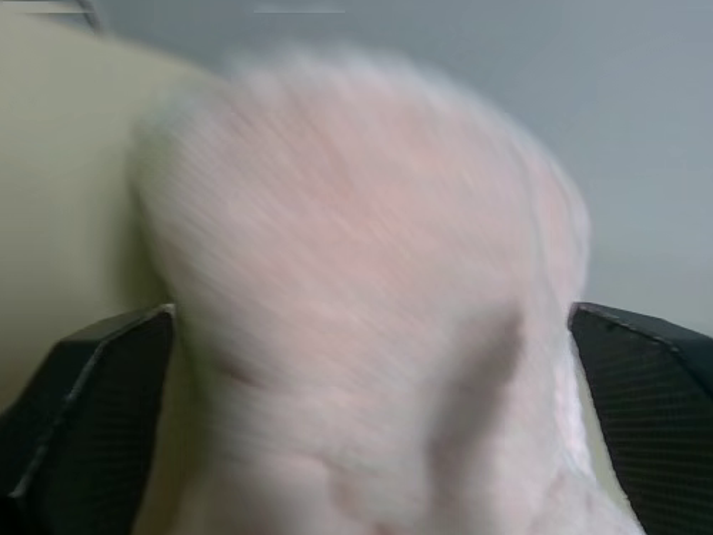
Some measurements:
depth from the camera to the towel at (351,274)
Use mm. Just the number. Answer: 93
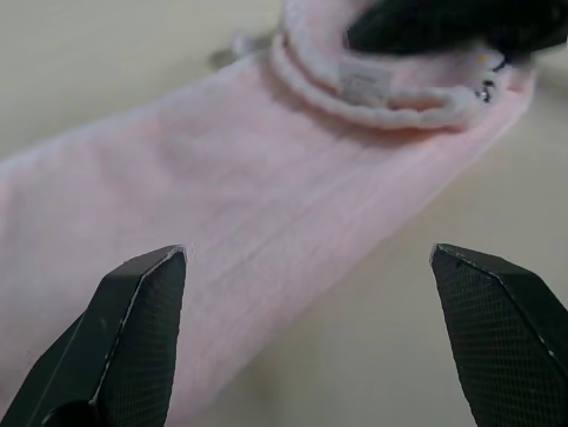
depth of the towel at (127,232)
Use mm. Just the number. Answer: 154
